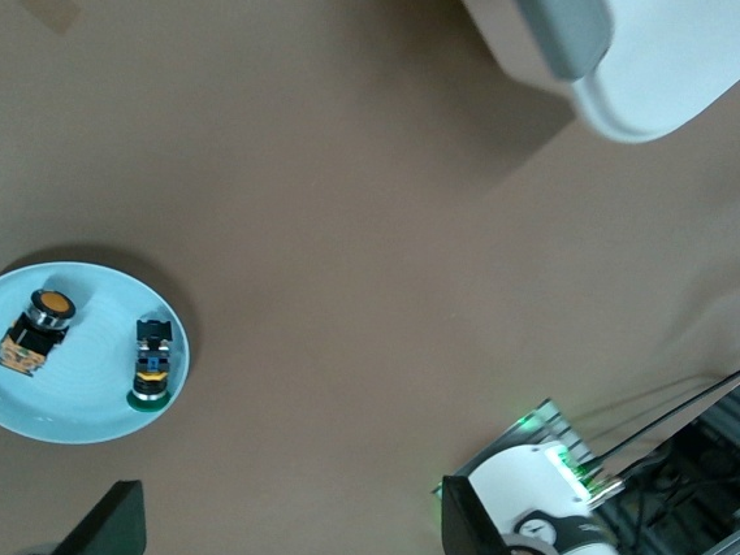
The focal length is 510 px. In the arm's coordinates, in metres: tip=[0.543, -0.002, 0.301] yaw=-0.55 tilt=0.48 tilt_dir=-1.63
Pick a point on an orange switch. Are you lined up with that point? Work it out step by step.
Orange switch: at (38, 328)
Going straight down, the gripper lands at: (228, 202)
Offset right in the picture ~ -0.161 m
Offset up in the picture ~ -0.075 m
Picture right, in the arm's axes = (cos(yaw), sin(yaw)) = (cos(-0.55), sin(-0.55)) = (0.853, -0.523)
Picture up, in the arm's axes = (-sin(yaw), cos(yaw)) = (0.523, 0.853)
Move = offset right * picture right + offset up * picture up = -0.161 * (0.853, -0.523) + (-0.075) * (0.523, 0.853) = (-0.177, 0.020) m
New position = tip + move = (0.543, -0.002) + (-0.177, 0.020) = (0.366, 0.018) m
Distance to move = sqrt((-0.177)**2 + 0.020**2) = 0.178 m
Lined up (within 0.02 m)? 0.178 >= 0.02, so no
